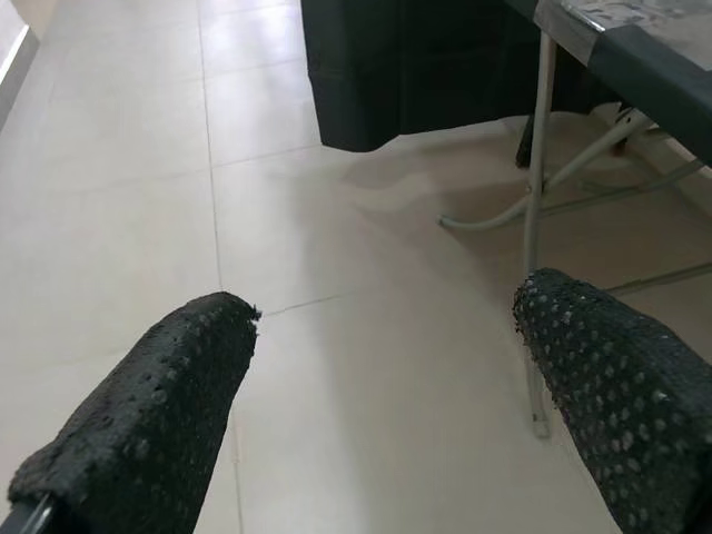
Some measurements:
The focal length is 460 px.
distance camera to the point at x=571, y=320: 8.3 cm
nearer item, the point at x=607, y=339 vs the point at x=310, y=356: the point at x=607, y=339
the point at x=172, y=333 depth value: 8.1 cm
